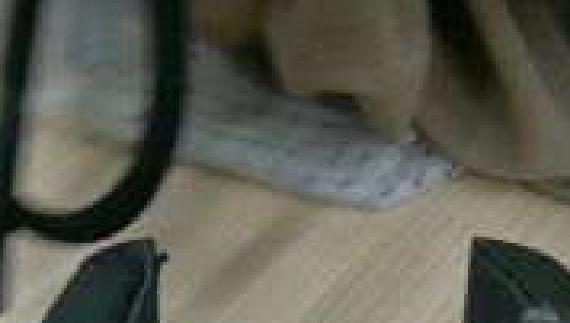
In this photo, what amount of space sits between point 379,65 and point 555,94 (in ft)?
0.12

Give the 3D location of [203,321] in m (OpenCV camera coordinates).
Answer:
(-0.015, 0.029, 0.122)

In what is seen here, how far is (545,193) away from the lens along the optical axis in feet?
0.46

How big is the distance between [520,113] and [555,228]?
0.02m

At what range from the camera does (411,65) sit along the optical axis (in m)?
0.13

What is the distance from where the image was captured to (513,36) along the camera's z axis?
13.9 centimetres

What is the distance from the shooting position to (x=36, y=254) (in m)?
0.13

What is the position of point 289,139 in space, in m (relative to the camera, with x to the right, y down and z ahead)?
(0.001, -0.004, 0.142)

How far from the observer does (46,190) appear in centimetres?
13.6

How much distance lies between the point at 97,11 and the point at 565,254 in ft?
0.36

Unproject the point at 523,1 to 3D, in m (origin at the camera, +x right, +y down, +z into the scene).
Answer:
(0.047, -0.031, 0.142)

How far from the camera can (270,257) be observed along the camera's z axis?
129 millimetres

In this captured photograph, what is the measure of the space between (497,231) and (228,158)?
0.05m

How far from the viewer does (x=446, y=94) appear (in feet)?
0.48

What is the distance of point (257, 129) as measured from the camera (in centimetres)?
14.3

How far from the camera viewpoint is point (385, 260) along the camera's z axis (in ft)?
0.43
